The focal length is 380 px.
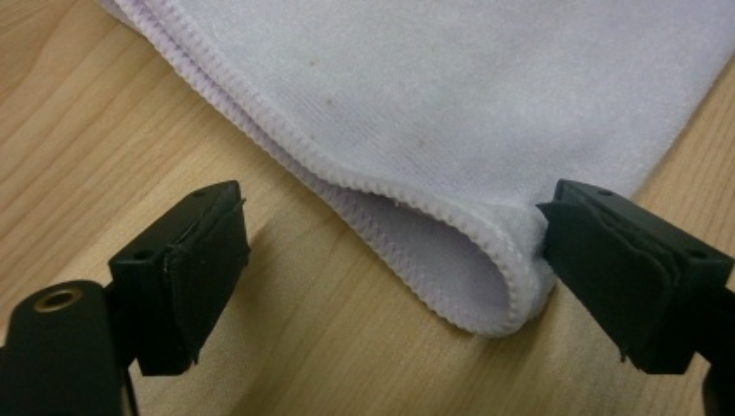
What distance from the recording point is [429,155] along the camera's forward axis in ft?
0.32

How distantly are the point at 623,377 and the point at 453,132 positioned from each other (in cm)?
7.5

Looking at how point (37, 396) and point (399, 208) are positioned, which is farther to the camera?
point (399, 208)

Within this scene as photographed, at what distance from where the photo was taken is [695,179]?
0.12 m

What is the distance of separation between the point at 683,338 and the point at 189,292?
3.29 inches

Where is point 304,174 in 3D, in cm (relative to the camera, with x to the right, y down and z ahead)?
(-1.7, -0.9, 9.9)

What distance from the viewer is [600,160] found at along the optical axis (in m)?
0.10

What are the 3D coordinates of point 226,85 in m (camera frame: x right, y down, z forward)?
(-0.035, -0.030, 0.093)

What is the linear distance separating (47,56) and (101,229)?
71 millimetres

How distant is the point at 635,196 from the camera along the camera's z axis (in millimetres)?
107

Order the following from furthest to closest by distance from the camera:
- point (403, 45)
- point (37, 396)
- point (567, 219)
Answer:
point (403, 45) > point (567, 219) > point (37, 396)

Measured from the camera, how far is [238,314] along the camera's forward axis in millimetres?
96

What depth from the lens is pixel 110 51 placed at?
0.422ft

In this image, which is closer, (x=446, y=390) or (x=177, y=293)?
(x=177, y=293)

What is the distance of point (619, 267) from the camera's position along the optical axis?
0.226 ft

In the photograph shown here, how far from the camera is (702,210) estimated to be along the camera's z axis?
0.11 metres

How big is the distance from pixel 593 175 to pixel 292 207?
0.08 metres

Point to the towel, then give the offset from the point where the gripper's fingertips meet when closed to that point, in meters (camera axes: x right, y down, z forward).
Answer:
(451, 85), offset (0.014, -0.037, -0.004)
